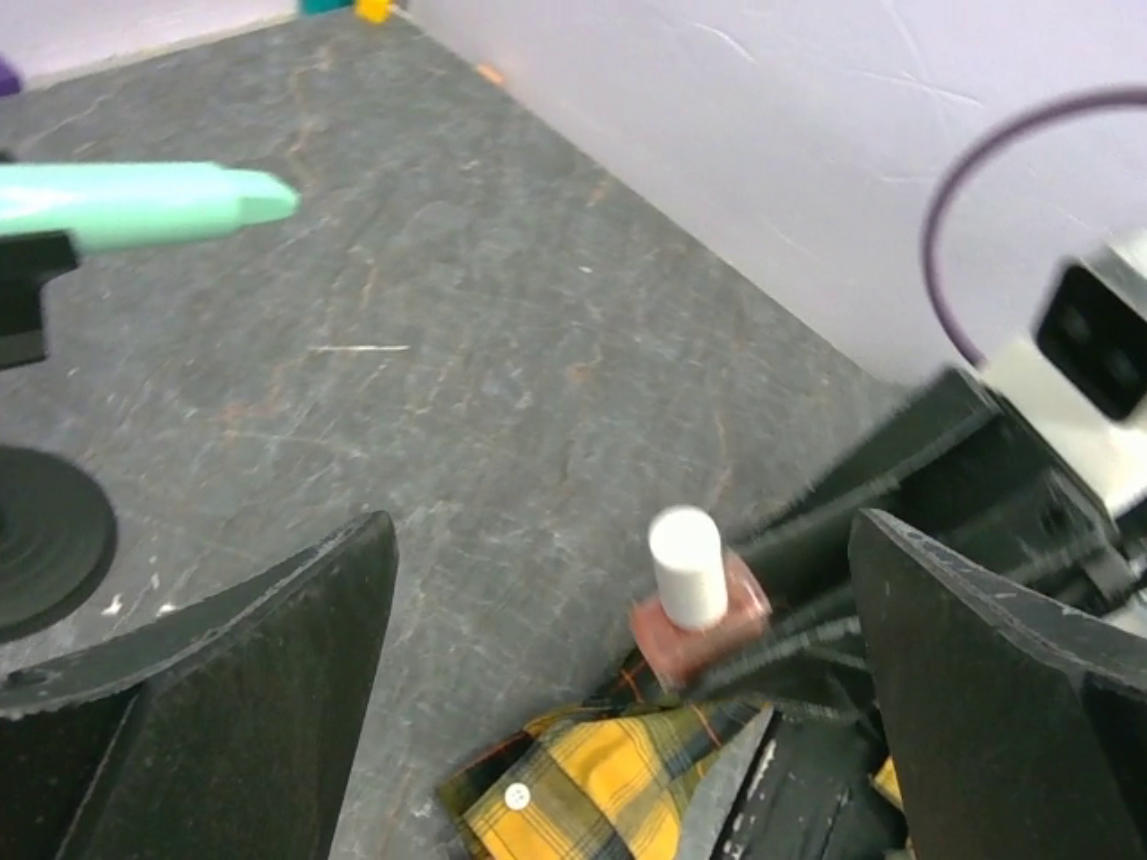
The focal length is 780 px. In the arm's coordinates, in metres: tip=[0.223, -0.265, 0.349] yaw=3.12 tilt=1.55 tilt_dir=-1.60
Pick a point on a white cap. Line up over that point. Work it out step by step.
White cap: pixel (681, 533)
Going straight down, the gripper lands at: (380, 847)
Error right in the image ≈ 0.021 m
Error up in the image ≈ 0.013 m
Image right, in the arm's axes = (cos(yaw), sin(yaw)) = (cos(3.12), sin(3.12)) = (-1.000, 0.022)
Image up, in the arm's axes = (-sin(yaw), cos(yaw)) = (-0.022, -1.000)
Move = error right × image right + error up × image up = 0.021 × (-1.000, 0.022) + 0.013 × (-0.022, -1.000) = (-0.021, -0.013) m
Target = tip + move = (0.223, -0.265) + (-0.021, -0.013) = (0.202, -0.278) m
Distance to move = √((-0.021)² + (-0.013)²) = 0.025 m
Already lined up (within 0.02 m)? 0.025 ≥ 0.02, so no
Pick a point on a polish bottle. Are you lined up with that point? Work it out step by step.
Polish bottle: pixel (703, 617)
Going straight down, the gripper lands at: (380, 847)
Error right in the image ≈ 0.036 m
Error up in the image ≈ 0.004 m
Image right, in the arm's axes = (cos(yaw), sin(yaw)) = (cos(3.12), sin(3.12)) = (-1.000, 0.022)
Image up, in the arm's axes = (-sin(yaw), cos(yaw)) = (-0.022, -1.000)
Move = error right × image right + error up × image up = 0.036 × (-1.000, 0.022) + 0.004 × (-0.022, -1.000) = (-0.036, -0.003) m
Target = tip + move = (0.223, -0.265) + (-0.036, -0.003) = (0.187, -0.268) m
Distance to move = √((-0.036)² + (-0.003)²) = 0.036 m
Lined up (within 0.02 m)? 0.036 ≥ 0.02, so no
